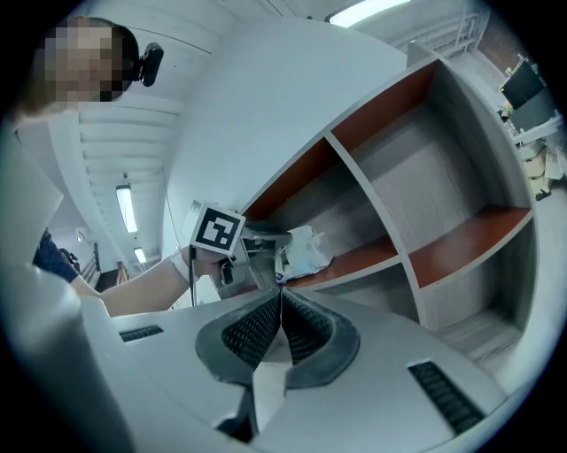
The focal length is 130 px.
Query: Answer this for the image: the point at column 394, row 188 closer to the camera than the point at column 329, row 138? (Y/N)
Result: N.
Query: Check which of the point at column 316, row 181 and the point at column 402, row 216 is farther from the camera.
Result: point at column 316, row 181
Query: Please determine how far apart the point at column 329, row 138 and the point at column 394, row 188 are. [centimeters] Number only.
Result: 18.3
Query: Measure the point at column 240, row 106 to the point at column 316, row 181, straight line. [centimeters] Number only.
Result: 48.4
